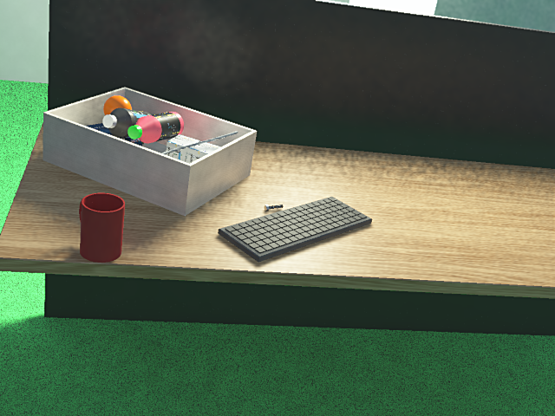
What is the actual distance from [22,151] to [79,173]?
2.05 meters

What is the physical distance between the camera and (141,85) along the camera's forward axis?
2.05m

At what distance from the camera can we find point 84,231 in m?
1.30

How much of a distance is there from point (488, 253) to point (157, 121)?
32.08 inches

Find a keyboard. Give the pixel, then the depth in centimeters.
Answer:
[293,228], 152.5 centimeters

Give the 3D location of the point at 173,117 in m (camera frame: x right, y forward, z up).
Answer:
(-0.248, 1.683, 0.217)

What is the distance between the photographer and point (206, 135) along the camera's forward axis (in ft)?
5.87

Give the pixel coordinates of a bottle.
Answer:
(157,127)

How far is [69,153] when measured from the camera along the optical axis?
5.314 ft

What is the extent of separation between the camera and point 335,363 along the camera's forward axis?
2397mm

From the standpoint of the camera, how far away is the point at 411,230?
64.75 inches

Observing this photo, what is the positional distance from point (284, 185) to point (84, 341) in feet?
3.18

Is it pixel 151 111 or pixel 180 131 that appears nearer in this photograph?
pixel 180 131

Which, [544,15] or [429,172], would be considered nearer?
[429,172]

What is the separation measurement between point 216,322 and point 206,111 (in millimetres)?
789

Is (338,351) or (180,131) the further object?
(338,351)

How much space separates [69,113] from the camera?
1.69m

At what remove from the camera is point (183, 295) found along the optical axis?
2412mm

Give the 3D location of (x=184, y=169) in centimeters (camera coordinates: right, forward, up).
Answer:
(-19.7, 148.9, 8.2)
